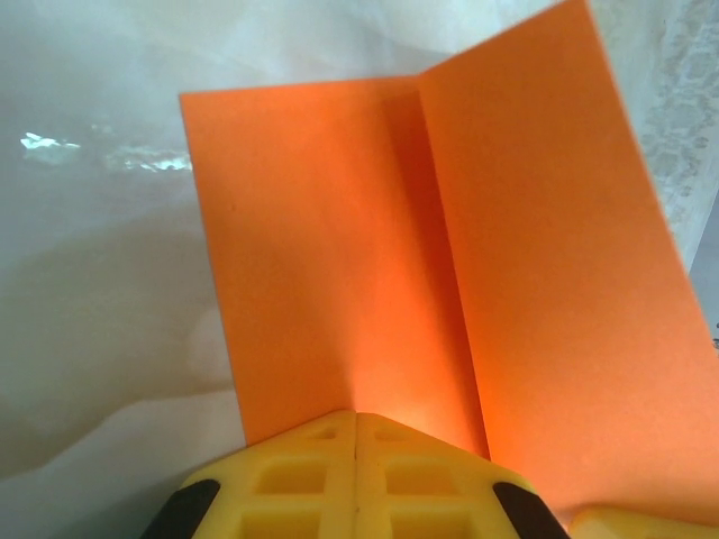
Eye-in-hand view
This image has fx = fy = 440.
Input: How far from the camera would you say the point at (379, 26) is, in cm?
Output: 6.9 cm
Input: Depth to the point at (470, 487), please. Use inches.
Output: 2.5 in
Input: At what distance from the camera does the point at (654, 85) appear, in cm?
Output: 18.5 cm
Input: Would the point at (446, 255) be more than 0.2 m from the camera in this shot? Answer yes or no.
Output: No
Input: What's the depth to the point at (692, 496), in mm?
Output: 74 mm
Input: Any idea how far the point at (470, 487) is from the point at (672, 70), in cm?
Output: 22.4 cm
